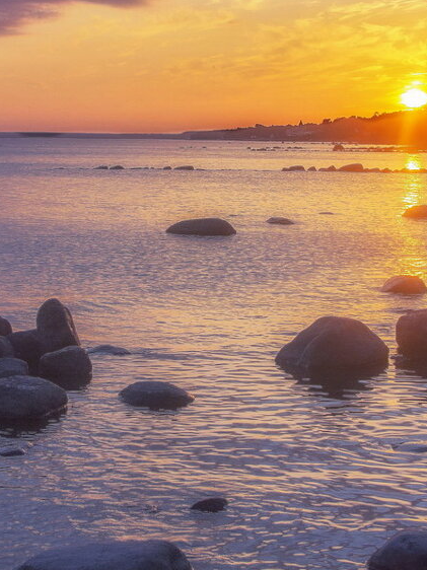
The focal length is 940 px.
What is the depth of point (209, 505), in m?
9.070
